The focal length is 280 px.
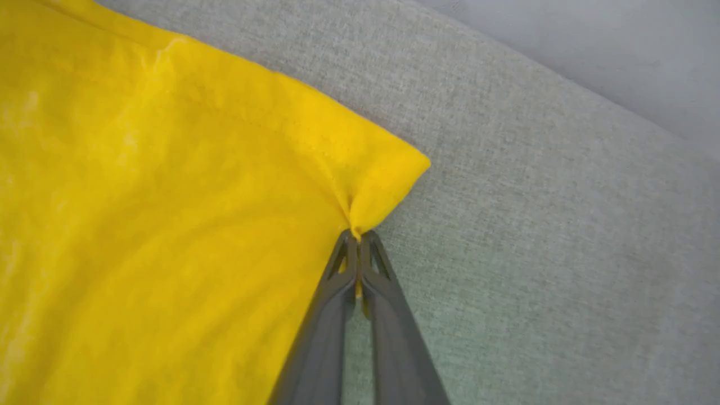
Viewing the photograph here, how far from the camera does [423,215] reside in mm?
118

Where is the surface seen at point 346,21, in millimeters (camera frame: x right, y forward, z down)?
(-5, 117, -77)

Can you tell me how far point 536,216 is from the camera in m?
0.13

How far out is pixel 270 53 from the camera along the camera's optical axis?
11.3 centimetres

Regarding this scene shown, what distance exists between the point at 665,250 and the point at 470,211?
10.2cm

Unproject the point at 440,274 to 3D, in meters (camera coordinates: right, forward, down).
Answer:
(0.035, 0.118, 0.031)

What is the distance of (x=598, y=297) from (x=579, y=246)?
0.03 meters

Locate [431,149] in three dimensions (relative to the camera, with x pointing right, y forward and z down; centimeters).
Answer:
(3.2, 11.9, -2.2)

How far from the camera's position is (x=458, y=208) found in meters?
0.12

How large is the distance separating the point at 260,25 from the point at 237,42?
0.039ft

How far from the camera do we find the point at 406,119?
0.12 m

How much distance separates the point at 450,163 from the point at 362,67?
0.182 feet

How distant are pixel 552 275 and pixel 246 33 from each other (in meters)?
0.17

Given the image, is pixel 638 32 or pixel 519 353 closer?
pixel 519 353

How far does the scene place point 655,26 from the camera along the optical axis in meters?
0.18

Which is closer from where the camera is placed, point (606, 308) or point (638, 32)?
point (606, 308)

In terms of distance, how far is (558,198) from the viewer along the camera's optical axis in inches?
4.99

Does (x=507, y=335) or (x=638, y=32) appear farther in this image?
(x=638, y=32)

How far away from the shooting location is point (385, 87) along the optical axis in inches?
4.63

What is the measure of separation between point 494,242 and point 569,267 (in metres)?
0.04

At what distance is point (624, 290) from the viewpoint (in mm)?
126
